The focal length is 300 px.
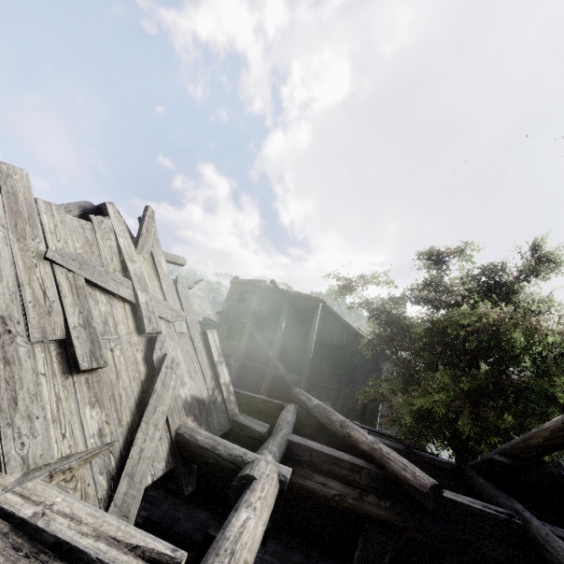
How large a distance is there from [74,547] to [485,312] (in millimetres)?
9284

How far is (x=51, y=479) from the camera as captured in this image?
2812mm

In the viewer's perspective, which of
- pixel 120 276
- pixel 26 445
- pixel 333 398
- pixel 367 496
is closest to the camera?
pixel 26 445

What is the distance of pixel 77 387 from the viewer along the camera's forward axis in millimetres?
3507

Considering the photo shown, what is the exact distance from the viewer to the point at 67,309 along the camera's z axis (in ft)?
12.3

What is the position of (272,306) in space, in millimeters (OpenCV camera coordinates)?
(-786, 2020, 23627)

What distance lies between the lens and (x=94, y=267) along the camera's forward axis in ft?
14.5

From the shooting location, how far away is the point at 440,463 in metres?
7.39

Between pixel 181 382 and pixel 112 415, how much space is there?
138 cm

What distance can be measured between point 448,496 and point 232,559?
472cm

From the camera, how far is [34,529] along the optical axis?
2.17 metres

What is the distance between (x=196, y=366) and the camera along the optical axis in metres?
5.62

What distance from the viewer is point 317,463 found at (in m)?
5.56

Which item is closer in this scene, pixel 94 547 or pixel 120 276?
pixel 94 547

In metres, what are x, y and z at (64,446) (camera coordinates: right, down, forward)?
(-2.30, 1.75, 3.12)

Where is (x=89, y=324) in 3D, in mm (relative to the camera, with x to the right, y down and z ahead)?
(-2531, 567, 3898)

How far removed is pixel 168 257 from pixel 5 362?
12.4ft

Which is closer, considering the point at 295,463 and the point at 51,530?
the point at 51,530

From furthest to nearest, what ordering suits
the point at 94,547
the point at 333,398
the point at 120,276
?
the point at 333,398, the point at 120,276, the point at 94,547

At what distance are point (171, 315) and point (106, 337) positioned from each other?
1439 mm

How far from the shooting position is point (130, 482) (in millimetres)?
3472

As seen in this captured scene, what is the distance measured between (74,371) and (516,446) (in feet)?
26.2

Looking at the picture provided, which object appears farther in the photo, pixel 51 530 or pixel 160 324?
pixel 160 324
